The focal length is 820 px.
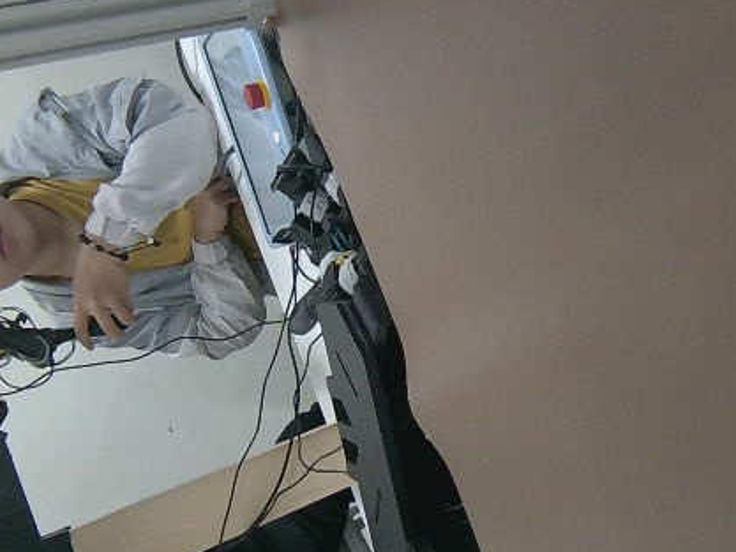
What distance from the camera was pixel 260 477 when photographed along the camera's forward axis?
1.159 meters

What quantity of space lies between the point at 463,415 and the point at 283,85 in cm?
52.5

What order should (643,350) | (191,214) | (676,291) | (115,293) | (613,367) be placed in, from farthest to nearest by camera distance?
(191,214) → (115,293) → (613,367) → (643,350) → (676,291)

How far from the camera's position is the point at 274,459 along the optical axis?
117.0 cm

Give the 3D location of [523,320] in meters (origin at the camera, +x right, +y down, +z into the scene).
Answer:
(0.087, 0.025, 0.455)

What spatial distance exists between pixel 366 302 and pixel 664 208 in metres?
0.344

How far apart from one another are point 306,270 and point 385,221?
20.56 inches

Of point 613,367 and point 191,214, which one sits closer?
point 613,367

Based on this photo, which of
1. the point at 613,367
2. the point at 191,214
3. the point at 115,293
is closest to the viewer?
the point at 613,367

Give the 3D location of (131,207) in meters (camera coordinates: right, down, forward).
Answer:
(-0.350, -0.101, 1.267)

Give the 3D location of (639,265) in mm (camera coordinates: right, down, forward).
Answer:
(119, -5, 353)

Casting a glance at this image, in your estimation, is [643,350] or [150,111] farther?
[150,111]

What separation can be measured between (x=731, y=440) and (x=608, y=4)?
0.186 metres

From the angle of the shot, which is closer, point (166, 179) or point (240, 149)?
point (240, 149)

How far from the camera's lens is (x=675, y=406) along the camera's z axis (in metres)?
0.357

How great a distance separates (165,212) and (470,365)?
34.55 inches

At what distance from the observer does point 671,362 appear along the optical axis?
35.1 centimetres

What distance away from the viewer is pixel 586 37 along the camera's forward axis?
34.4cm

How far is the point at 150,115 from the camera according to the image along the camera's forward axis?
4.291ft

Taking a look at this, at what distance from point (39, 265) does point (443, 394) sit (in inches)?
40.49

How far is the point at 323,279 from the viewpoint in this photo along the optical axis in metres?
0.819

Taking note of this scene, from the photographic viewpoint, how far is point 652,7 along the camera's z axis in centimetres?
30.7

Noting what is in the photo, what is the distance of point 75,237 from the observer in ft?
4.734
